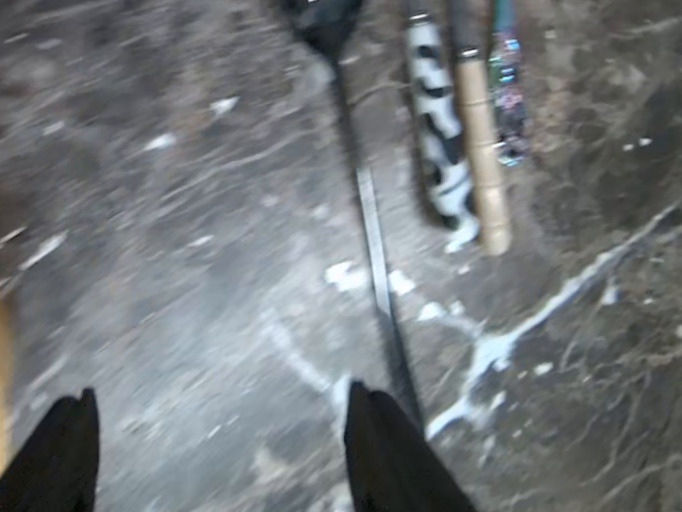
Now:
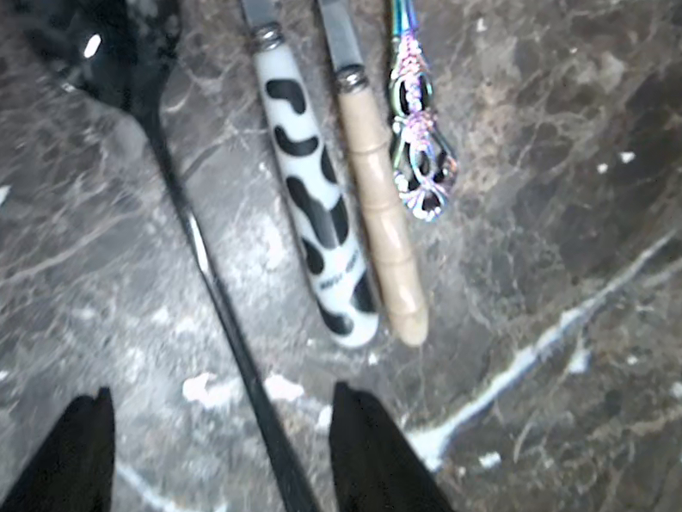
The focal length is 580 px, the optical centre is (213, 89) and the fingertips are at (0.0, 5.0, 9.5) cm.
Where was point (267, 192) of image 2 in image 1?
[402, 128]
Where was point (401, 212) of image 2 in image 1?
[495, 151]
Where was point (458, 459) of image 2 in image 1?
[520, 363]
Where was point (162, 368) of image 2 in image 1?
[315, 252]
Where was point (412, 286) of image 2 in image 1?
[501, 205]
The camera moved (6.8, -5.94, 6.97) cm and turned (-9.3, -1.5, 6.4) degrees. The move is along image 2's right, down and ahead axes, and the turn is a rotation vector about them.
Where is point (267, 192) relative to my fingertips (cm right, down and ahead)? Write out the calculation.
Same point in image 1: (402, 128)
Lens distortion: small
Without the rotation = (402, 128) rotated by (9.3, 1.5, -6.4) degrees = (418, 11)
Shift in y = 11 − 192 = -181 px
Pixels from centre = 11 − 89 = -78 px
Depth = (focal length × move down − pixels from centre × move ahead) ÷ shift = (580 × (-5.94) − (-78) × 6.97) ÷ (-181) = (-3445.2 − (-543.66)) ÷ (-181) = -2901.54 ÷ (-181) = 16.0 cm
Right of the camera ≈ 1.5 cm
Down from the camera ≈ 2.7 cm
From the fingertips = (right, down, depth) − fingertips = (1.5, 2.7, 16.0) − (0.0, 5.0, 9.5) = (1.5, -2.3, 6.5) cm
Between the fingers? no
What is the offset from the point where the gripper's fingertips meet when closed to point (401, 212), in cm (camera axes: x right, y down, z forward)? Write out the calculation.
Same point in image 1: (495, 151)
Lens distortion: small
Without the rotation = (495, 151) rotated by (9.3, 1.5, -6.4) degrees = (514, 24)
Shift in y = 24 − 212 = -188 px
Pixels from centre = 24 − 89 = -65 px
Depth = (focal length × move down − pixels from centre × move ahead) ÷ shift = (580 × (-5.94) − (-65) × 6.97) ÷ (-188) = (-3445.2 − (-453.05)) ÷ (-188) = -2992.15 ÷ (-188) = 15.9 cm
Right of the camera ≈ 5.2 cm
Down from the camera ≈ 3.2 cm
From the fingertips = (right, down, depth) − fingertips = (5.2, 3.2, 15.9) − (0.0, 5.0, 9.5) = (5.2, -1.8, 6.4) cm
Between the fingers? no
